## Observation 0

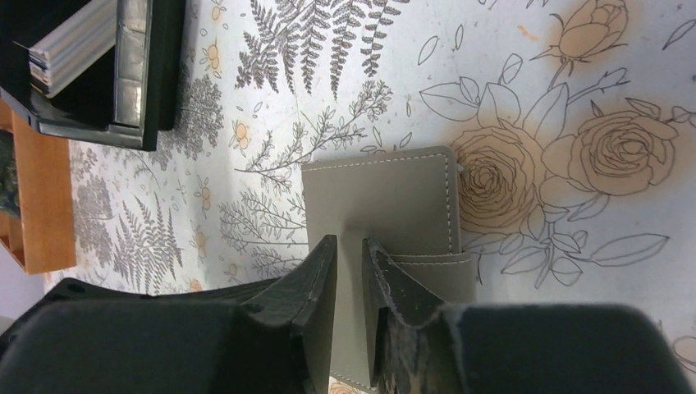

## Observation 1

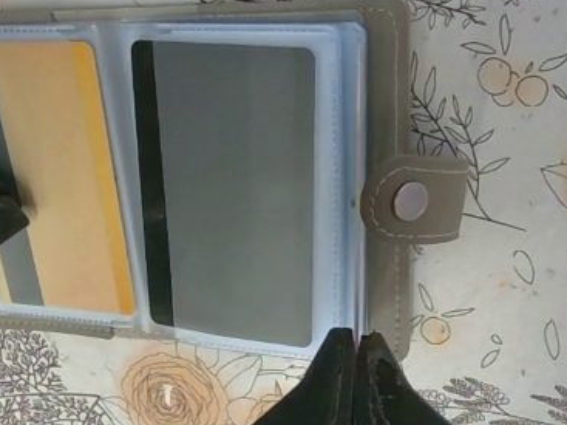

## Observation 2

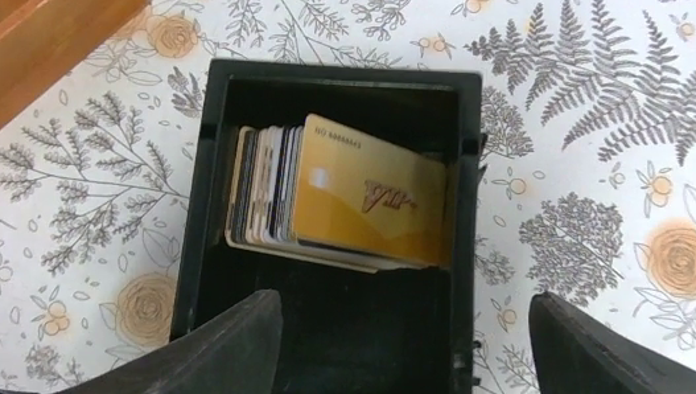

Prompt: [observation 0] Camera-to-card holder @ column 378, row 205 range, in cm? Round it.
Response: 15cm

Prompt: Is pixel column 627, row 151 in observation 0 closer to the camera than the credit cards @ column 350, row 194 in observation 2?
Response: yes

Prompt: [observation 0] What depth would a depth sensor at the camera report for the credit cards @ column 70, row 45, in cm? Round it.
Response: 27cm

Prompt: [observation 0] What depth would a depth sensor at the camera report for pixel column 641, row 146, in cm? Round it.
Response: 11cm

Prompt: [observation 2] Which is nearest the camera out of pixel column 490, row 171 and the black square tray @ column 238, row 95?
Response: the black square tray @ column 238, row 95

